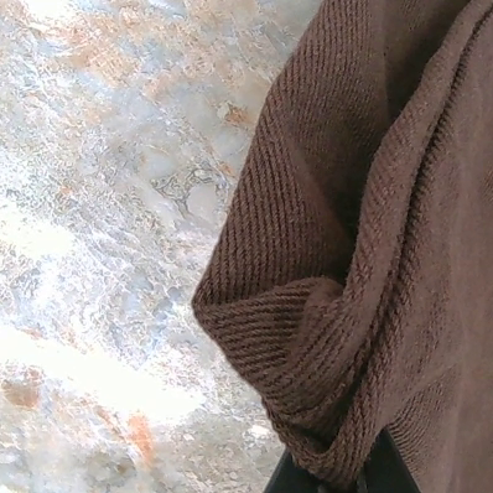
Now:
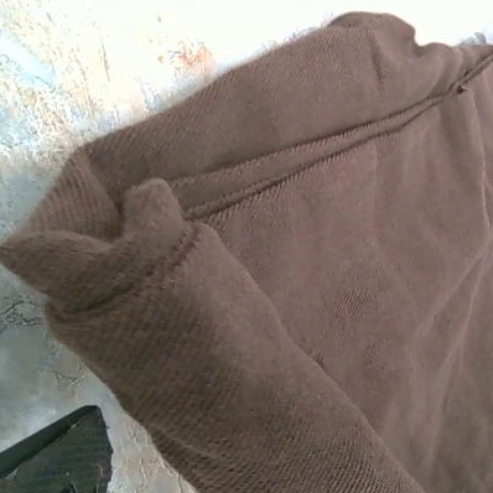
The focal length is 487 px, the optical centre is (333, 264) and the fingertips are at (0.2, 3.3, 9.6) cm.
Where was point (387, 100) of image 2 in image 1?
out of view
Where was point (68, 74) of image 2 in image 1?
[193, 1]
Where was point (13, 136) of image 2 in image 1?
[168, 61]
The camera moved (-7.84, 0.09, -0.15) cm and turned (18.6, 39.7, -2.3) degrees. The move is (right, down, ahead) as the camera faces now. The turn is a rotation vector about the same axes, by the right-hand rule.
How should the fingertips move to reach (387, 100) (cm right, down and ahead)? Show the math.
Same point in image 1: out of view, so can't triangulate
Estimated depth ≈ 19.6 cm
Right of the camera = (x - centre x) * depth / focal length = (387 - 333) * 19.6 / 487 = 2.2 cm
Down from the camera = (y - centre y) * depth / focal length = (100 - 264) * 19.6 / 487 = -6.6 cm
Offset = (right, down, depth) - fingertips = (2.2, -6.6, 19.6) - (0.2, 3.3, 9.6) = (2.0, -9.9, 10.0) cm
Between the fingers? no
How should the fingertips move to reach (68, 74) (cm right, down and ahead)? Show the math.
Same point in image 1: (193, 1)
Lens distortion: small
Without the rotation = (193, 1) rotated by (-18.6, -39.7, 2.3) degrees = (-281, 76)
Shift in x = -281 - 68 = -349 px
Pixels from centre = -281 - 333 = -614 px
Depth = (focal length * move right - pixels from centre * move ahead) / shift = (487 * (-7.84) - (-614) * (-0.15)) / (-349) = (-3818.08 - 92.1) / (-349) = -3910.18 / (-349) = 11.2 cm
Right of the camera = (x - centre x) * depth / focal length = (68 - 333) * 11.2 / 487 = -6.1 cm
Down from the camera = (y - centre y) * depth / focal length = (74 - 264) * 11.2 / 487 = -4.4 cm
Offset = (right, down, depth) - fingertips = (-6.1, -4.4, 11.2) - (0.2, 3.3, 9.6) = (-6.3, -7.7, 1.6) cm
Between the fingers? no
